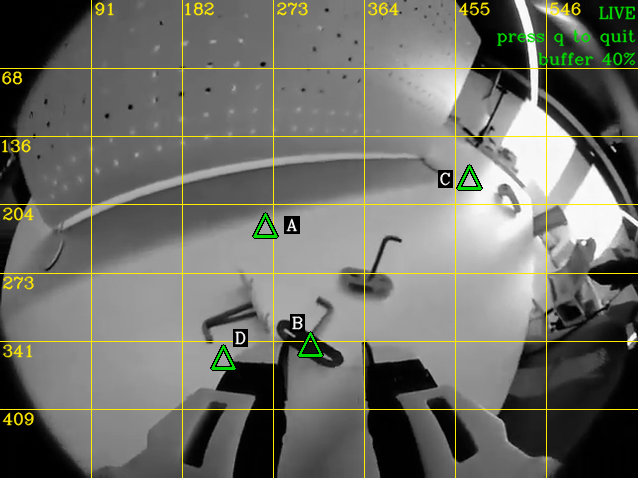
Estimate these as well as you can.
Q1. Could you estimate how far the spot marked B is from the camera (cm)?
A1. ~10.6cm

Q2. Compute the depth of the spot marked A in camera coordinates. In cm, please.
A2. ~18.4cm

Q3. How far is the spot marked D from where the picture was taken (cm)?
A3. ~10.7cm

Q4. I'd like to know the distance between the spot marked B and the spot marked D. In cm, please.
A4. ~5.7cm

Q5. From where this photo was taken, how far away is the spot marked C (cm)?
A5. ~49.9cm

